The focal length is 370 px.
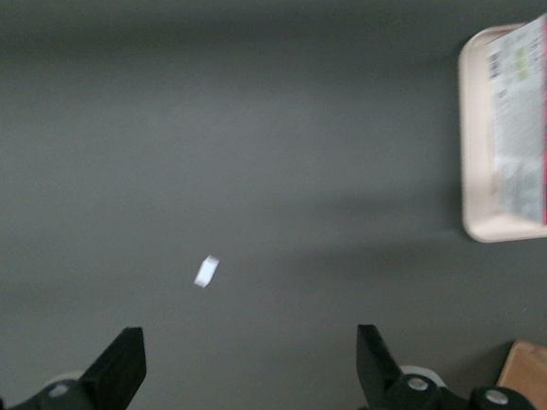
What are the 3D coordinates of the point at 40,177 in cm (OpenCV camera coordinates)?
(-31.9, -3.8, 49.9)

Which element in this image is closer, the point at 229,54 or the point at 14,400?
the point at 229,54

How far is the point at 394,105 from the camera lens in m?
0.465

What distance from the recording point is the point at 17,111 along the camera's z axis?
0.485 m

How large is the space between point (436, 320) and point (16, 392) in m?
0.647

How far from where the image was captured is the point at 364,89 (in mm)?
463

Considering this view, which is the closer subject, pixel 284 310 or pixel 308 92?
pixel 308 92

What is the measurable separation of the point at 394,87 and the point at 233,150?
220mm

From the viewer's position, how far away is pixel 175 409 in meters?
0.556

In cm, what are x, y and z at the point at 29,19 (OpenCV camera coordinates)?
(-30.8, -23.5, 46.5)

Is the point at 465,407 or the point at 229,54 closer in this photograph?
the point at 465,407

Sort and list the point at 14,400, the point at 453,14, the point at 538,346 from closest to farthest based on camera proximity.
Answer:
the point at 453,14, the point at 538,346, the point at 14,400

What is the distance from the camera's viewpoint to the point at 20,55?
1.551 feet

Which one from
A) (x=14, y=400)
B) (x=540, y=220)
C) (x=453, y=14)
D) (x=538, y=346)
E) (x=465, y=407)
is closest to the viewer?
(x=465, y=407)

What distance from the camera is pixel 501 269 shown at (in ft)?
1.633

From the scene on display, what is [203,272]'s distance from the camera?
1.688 ft

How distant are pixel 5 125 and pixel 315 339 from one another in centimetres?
52.0

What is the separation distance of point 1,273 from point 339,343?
502 millimetres

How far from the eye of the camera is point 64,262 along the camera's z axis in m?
0.520

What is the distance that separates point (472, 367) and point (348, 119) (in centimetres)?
40.1

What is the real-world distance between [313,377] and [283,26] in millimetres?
487

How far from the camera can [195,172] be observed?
490 mm

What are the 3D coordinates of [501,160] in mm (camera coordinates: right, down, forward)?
(295, -58, 470)
